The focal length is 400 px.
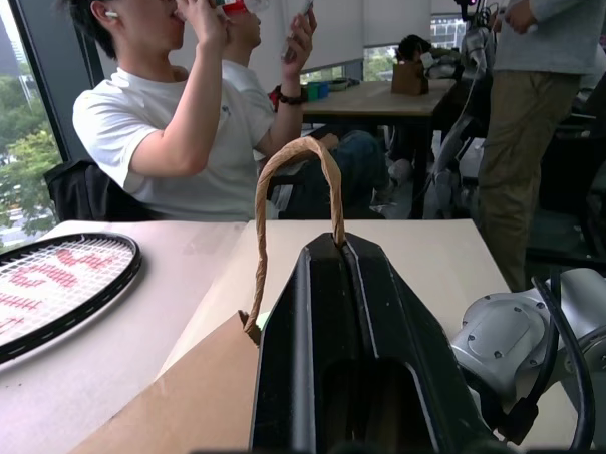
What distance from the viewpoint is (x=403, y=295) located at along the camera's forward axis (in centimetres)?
7.2

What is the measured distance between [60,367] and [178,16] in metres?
0.709

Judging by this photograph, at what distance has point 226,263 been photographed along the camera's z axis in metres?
0.600

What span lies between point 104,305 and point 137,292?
0.157ft

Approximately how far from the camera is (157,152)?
0.795 metres

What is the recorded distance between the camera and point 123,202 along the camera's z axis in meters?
0.943

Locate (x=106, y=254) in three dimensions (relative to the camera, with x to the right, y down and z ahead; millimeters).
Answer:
(-309, 43, 626)

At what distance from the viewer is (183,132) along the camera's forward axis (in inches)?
29.92

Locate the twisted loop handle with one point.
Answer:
[294, 180]

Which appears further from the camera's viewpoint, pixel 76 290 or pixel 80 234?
pixel 80 234

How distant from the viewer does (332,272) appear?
7.5 centimetres

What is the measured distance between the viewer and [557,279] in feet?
0.884

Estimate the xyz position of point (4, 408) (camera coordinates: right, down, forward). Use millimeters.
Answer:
(-281, 172, 373)

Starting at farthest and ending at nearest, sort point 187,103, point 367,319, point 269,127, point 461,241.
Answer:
point 269,127 > point 187,103 > point 461,241 > point 367,319

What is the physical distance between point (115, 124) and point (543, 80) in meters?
1.232

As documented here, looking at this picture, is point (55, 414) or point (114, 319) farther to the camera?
point (114, 319)

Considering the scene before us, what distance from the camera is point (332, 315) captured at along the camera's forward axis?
2.59 inches

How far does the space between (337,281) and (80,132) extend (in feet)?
3.124
